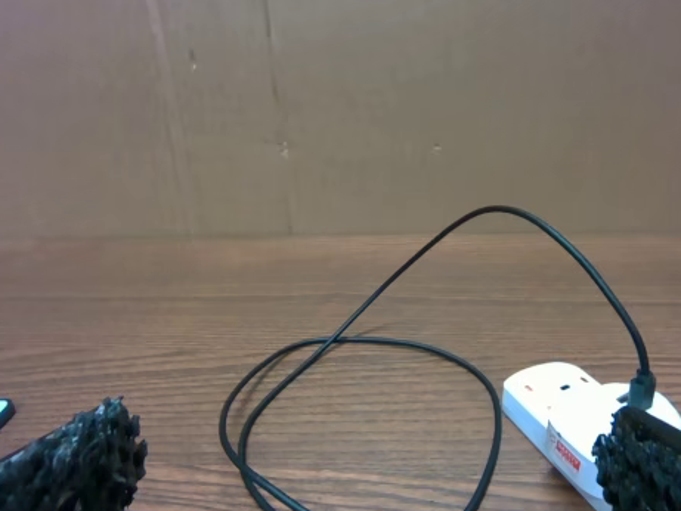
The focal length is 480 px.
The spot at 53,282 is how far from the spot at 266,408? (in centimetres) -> about 36.7 cm
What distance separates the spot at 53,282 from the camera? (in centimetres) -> about 58.6 cm
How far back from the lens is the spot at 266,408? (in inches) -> about 14.3 in
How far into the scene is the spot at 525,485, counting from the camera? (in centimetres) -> about 28.1 cm
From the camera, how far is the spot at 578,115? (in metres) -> about 0.536 m
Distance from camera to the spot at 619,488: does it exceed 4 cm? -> yes
